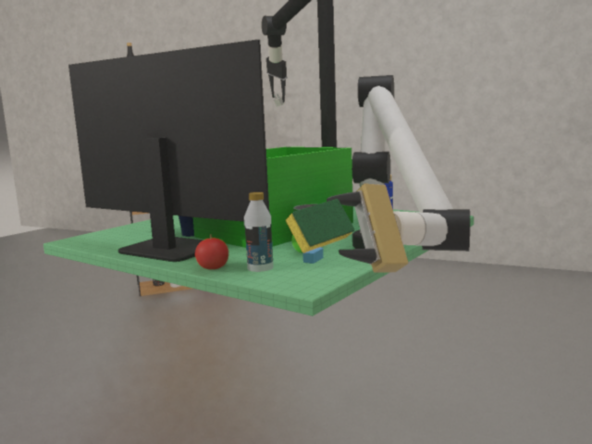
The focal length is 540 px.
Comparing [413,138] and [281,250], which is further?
[281,250]

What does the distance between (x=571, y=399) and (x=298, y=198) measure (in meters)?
1.357

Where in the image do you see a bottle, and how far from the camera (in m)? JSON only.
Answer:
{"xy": [258, 235], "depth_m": 1.113}

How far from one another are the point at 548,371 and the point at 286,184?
150.4 cm

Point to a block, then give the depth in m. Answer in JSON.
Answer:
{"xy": [313, 255], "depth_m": 1.166}

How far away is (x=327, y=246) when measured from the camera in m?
1.314

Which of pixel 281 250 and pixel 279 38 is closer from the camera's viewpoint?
pixel 281 250

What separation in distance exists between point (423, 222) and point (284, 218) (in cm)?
51.0

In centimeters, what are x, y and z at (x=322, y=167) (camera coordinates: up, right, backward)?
(14.6, 7.1, -144.2)

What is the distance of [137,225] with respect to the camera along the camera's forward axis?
5.503 ft

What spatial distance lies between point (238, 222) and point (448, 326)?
1669 millimetres

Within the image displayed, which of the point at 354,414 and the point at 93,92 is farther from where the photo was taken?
the point at 354,414

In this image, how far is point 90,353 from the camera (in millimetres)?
2517

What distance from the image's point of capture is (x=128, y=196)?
4.556ft

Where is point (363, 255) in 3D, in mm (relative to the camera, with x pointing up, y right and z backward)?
(-53, 107, -842)

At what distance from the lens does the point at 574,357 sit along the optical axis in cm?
227.7

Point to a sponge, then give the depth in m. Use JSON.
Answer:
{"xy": [320, 225], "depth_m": 0.826}

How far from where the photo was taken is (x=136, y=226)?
5.458ft

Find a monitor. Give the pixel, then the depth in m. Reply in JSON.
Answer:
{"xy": [172, 138], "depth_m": 1.266}

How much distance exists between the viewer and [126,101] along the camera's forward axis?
1.324m

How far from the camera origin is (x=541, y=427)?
5.895 ft
